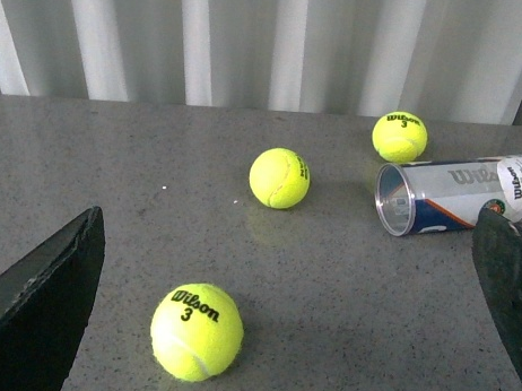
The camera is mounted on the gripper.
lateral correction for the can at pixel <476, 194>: right
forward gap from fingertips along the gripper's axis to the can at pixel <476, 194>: 27.9 centimetres
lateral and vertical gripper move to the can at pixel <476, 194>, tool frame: 22.4 centimetres right and 20.9 centimetres down
